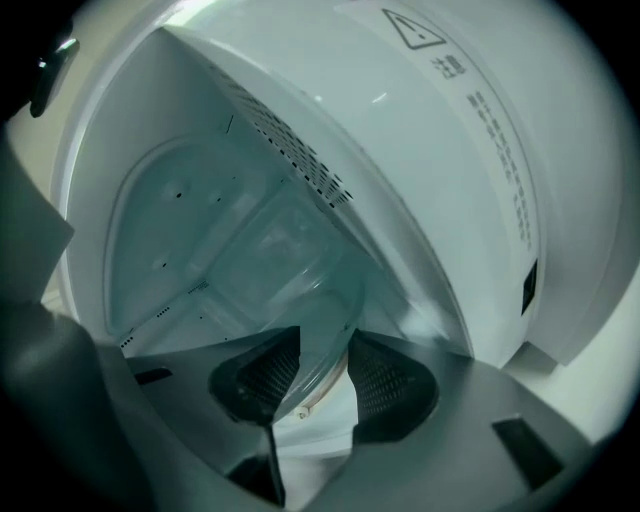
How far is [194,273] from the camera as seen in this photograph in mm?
219

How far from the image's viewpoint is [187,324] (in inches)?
7.68

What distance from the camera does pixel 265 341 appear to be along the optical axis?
0.072 m

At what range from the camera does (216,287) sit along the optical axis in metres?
0.267
